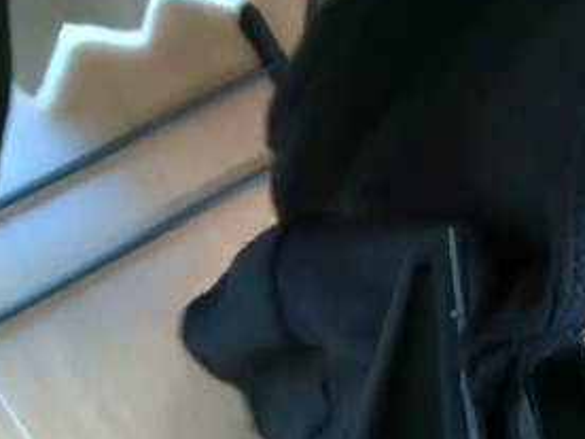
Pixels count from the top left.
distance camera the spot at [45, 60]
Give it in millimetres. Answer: I'd say 1280 millimetres.
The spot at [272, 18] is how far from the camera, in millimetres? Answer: Estimated at 1377 millimetres.
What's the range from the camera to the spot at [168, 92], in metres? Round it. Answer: The depth is 1.34 metres.
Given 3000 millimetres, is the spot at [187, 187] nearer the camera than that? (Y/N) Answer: Y.
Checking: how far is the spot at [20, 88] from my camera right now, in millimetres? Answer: Approximately 1229 millimetres.
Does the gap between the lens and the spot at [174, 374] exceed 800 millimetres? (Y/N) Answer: Y.
